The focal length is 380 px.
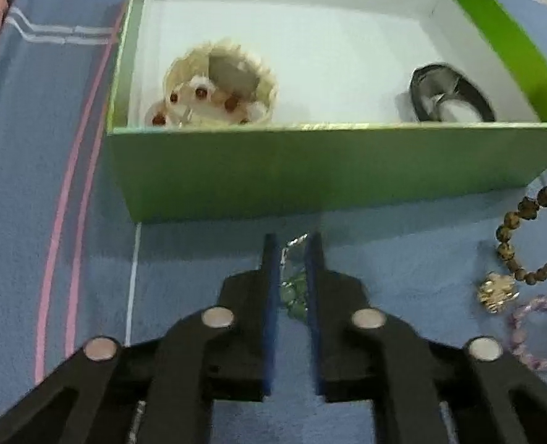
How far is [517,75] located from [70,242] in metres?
0.319

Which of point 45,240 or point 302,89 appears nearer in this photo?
point 45,240

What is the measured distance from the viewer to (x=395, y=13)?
0.303 meters

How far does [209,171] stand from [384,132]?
0.071m

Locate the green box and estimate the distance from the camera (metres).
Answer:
(340, 176), 0.169 metres

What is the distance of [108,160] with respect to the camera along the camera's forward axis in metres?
0.193

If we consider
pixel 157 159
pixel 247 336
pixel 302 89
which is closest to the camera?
pixel 247 336

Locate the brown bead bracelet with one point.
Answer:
(538,238)

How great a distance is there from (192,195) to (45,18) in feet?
0.707

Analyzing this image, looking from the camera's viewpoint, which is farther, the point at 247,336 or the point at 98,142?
the point at 98,142

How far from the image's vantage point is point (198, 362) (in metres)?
0.070

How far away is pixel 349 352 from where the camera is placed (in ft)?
0.248

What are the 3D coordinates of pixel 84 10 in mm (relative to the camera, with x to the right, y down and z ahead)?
(-156, -161, 242)

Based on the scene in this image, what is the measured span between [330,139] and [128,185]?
0.278ft

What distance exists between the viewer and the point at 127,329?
0.518 feet

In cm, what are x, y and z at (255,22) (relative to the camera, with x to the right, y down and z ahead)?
(-1.5, -15.3, 26.4)

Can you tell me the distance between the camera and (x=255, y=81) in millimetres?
197

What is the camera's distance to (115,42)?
232 millimetres

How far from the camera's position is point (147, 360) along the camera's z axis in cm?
7.8
